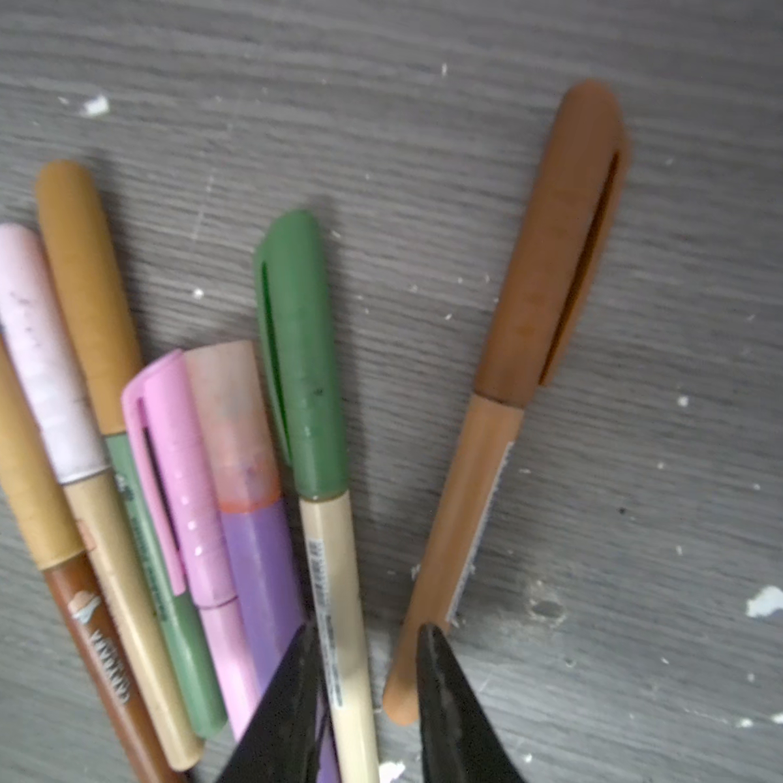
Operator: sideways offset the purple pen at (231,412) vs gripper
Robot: My estimate is 0.034 m left.
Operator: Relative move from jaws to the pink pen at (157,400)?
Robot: Move the gripper 0.050 m left, 0.043 m up and 0.023 m forward.
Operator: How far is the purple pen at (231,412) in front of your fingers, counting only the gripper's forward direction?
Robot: 0.023 m.
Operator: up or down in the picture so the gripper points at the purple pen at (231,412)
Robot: Up, in the image.
